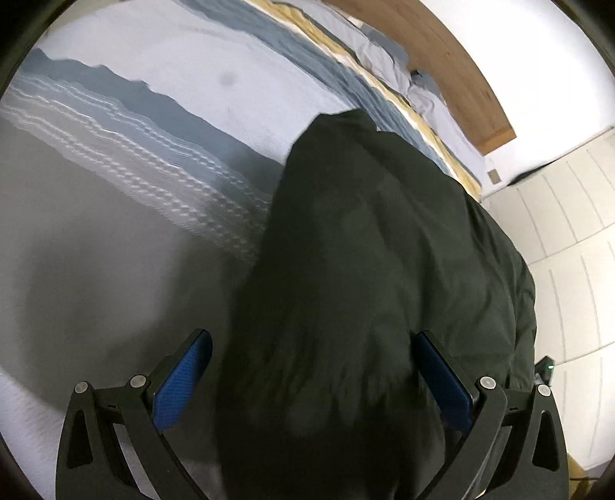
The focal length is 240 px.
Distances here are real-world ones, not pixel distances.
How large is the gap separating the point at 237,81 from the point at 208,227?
205 mm

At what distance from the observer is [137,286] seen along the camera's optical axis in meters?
0.11

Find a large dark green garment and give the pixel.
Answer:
(377,246)

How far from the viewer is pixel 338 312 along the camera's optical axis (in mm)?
102

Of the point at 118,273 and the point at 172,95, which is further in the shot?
the point at 172,95

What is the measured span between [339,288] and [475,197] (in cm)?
125.9

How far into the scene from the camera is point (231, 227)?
16.6cm

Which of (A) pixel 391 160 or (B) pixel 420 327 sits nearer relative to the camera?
(B) pixel 420 327

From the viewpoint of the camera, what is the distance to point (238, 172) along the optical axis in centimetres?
18.4

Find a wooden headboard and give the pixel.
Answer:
[454, 58]

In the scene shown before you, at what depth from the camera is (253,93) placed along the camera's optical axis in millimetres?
230

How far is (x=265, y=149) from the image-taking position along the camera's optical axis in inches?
8.36

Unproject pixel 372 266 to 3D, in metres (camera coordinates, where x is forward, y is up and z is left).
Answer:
(0.113, -0.002, -0.029)

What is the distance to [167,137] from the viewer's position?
14.6 centimetres

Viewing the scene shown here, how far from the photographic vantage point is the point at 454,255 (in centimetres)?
13.6

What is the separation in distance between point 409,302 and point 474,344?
60mm

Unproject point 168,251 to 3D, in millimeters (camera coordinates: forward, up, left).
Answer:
(131, 6, 91)

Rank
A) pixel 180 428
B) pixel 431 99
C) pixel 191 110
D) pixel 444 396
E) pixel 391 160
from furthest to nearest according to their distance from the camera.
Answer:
pixel 431 99 → pixel 191 110 → pixel 391 160 → pixel 180 428 → pixel 444 396

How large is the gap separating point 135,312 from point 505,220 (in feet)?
6.64
